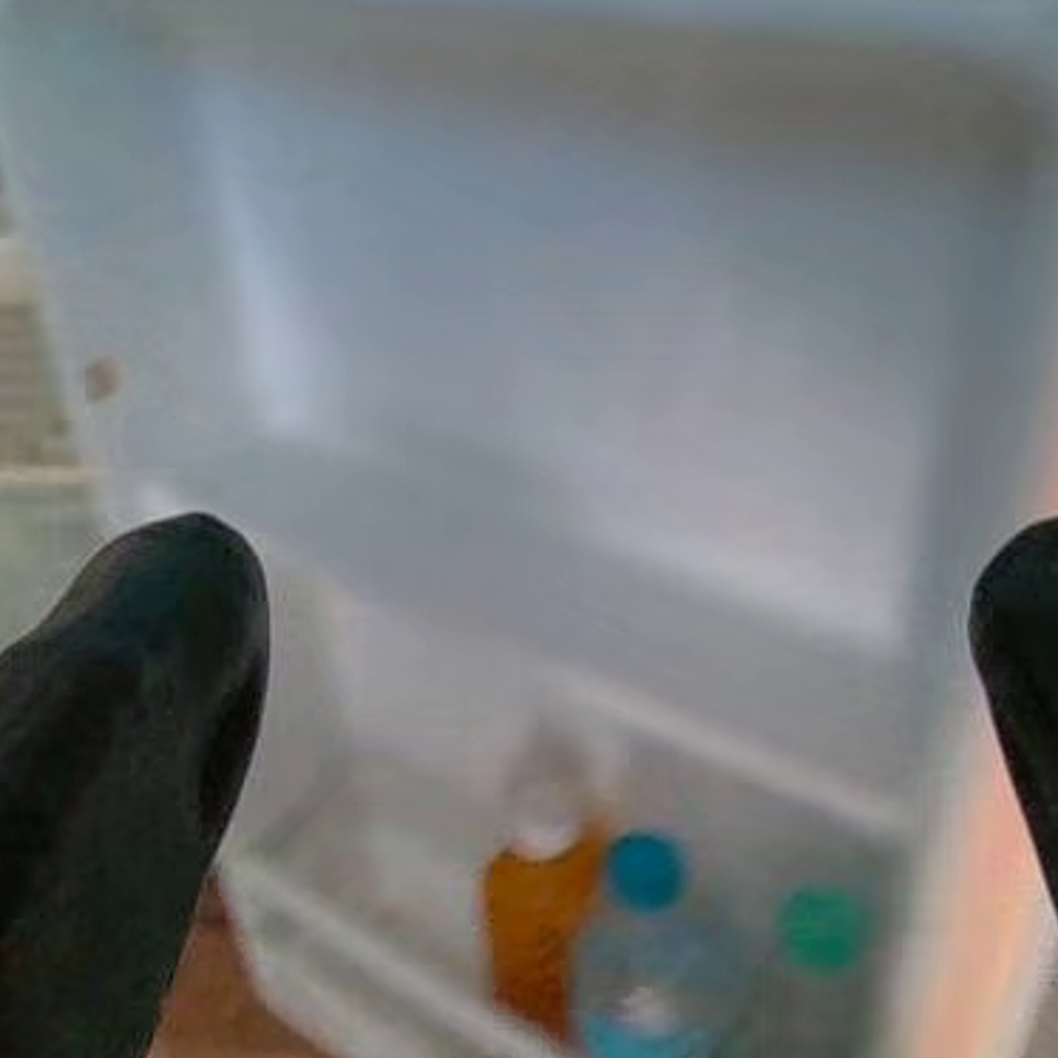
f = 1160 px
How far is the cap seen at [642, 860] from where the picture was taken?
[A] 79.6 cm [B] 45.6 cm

[B] 45.6 cm

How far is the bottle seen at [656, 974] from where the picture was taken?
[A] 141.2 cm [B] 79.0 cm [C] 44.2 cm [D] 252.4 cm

[C] 44.2 cm

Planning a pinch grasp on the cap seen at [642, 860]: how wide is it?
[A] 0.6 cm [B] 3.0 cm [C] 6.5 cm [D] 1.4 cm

[B] 3.0 cm

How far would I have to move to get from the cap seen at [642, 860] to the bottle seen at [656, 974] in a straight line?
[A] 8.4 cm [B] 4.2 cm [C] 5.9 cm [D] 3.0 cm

[B] 4.2 cm

